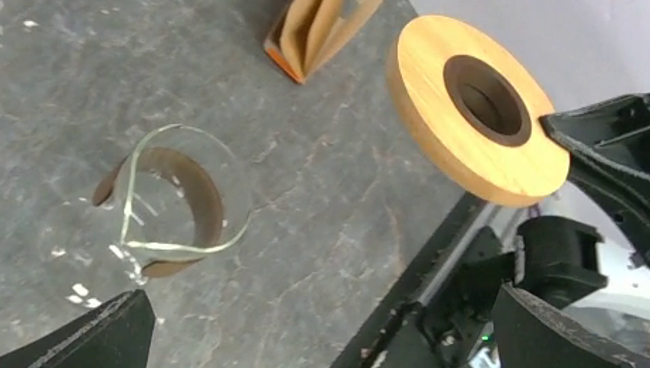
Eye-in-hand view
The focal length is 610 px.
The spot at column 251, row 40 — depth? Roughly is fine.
594 mm.
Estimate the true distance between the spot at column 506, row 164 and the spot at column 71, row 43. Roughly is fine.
335 mm.
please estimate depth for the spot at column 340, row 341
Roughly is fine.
530 mm.
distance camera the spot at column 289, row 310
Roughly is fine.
506 mm.
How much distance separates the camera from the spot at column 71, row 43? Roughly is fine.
463 mm.
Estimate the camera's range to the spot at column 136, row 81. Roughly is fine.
489 mm.
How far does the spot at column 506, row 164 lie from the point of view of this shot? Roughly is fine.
310 mm.
